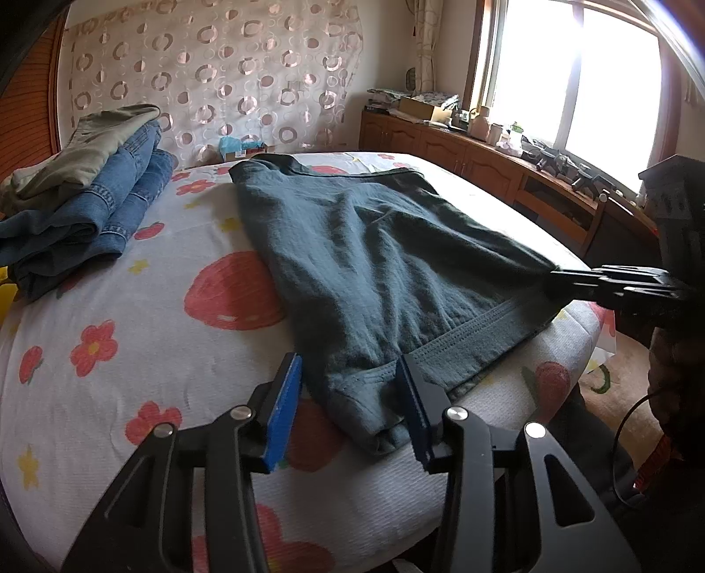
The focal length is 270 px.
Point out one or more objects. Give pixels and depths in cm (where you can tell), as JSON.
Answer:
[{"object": "bed", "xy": [132, 353], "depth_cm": 11.4}, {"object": "wooden cabinet", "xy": [459, 154], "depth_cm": 132.6}, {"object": "olive garment", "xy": [81, 158]}]

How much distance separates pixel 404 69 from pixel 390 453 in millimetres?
2665

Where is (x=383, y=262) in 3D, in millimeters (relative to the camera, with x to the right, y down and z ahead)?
(22, -20, 178)

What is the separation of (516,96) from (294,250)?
2.055 meters

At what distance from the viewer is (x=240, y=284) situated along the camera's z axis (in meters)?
0.168

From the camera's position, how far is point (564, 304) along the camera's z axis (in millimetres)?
154

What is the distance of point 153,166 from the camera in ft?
0.843

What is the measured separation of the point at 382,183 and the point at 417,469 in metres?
0.300

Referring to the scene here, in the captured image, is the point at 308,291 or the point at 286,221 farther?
the point at 286,221

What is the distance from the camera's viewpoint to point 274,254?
0.552 feet

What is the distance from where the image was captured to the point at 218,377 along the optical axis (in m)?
0.116

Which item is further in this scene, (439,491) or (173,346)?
(173,346)

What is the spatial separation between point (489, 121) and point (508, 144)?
0.958 ft

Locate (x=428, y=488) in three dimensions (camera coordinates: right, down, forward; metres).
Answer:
(0.032, 0.081, 0.087)

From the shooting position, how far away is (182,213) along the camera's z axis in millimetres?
236

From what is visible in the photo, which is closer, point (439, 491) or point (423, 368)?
point (439, 491)

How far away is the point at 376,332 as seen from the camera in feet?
0.439

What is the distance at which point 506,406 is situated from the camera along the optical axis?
0.118 m
